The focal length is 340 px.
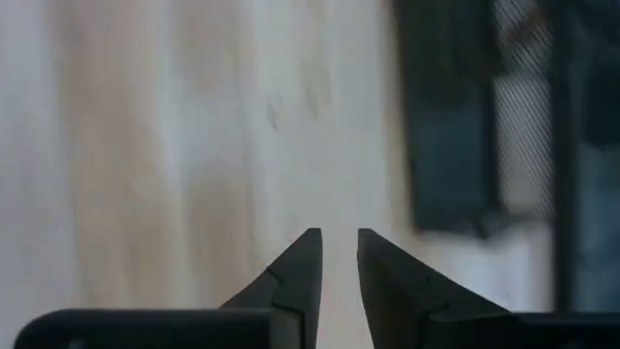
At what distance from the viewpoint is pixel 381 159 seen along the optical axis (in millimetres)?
223

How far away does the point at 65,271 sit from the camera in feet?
0.44

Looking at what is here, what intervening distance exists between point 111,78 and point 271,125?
0.07m

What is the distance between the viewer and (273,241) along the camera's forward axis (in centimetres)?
18.2

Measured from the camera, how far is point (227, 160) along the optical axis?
0.17 metres

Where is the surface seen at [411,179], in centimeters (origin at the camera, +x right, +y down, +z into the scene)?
(6.9, 0.3, 23.5)

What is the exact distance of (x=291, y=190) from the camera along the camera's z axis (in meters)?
0.19

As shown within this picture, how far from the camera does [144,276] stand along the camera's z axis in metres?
0.15

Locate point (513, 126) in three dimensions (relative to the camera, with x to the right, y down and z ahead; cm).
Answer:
(16.3, -3.8, 27.4)

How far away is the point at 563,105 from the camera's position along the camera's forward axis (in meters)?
0.32

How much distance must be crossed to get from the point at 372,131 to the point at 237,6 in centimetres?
10.6

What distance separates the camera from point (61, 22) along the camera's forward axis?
0.438ft

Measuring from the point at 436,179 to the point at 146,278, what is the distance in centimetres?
19.5

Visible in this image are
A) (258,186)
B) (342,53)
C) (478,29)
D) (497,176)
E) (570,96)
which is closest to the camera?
(258,186)

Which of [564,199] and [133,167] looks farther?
[564,199]

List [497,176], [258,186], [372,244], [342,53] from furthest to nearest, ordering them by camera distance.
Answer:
[497,176] > [342,53] > [258,186] > [372,244]

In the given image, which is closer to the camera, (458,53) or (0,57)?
(0,57)

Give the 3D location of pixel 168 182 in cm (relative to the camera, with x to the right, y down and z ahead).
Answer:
(-6.4, 0.4, 15.5)

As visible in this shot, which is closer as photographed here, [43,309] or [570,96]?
[43,309]

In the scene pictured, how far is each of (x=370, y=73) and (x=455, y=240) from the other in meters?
0.14

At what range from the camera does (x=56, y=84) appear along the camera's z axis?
0.434 feet

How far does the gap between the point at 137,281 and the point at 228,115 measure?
0.286 ft

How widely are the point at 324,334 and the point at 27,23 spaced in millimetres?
205
